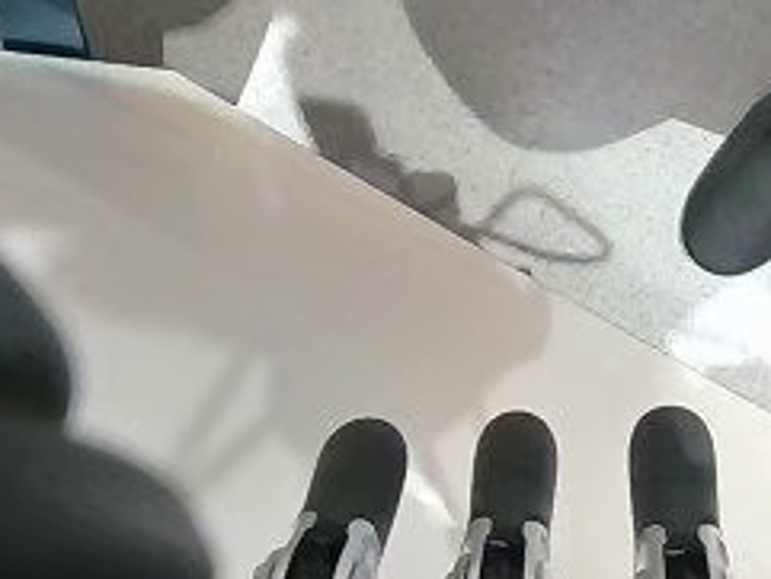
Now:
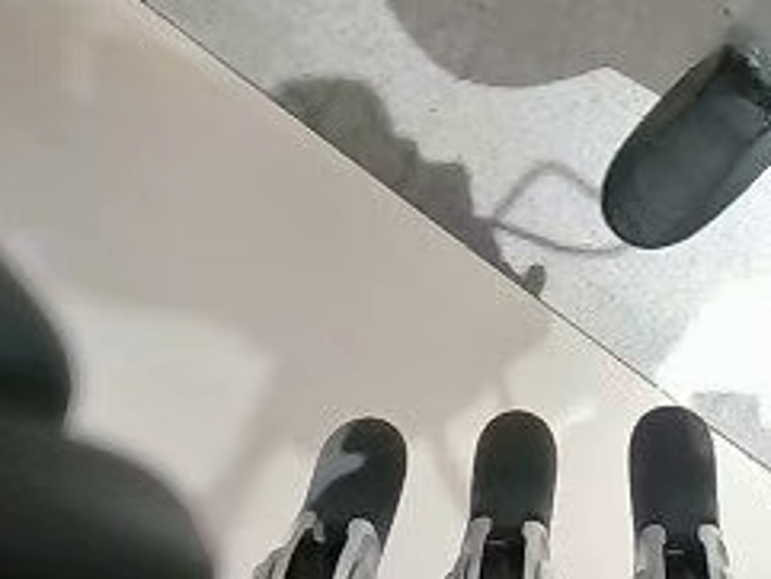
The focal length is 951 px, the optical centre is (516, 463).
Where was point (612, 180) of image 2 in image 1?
[690, 216]
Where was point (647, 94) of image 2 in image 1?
[715, 135]
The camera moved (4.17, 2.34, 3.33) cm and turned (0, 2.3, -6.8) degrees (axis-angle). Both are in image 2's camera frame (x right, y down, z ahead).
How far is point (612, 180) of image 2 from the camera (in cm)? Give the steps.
Match in image 1: (690, 216)
Lens distortion: small
With the camera's turn undone = (690, 216) rotated by (0, -2.3, 6.8) degrees = (679, 238)
Disparity in x = 679 − 612 = 67 px
Pixels from centre = 679 − 516 = 163 px
Depth = (focal length × move right − pixels from centre × move ahead) ÷ disparity = (951 × 4.17 − 163 × 3.33) ÷ 67 = (3965.67 − 542.79) ÷ 67 = 3422.88 ÷ 67 = 51.1 cm
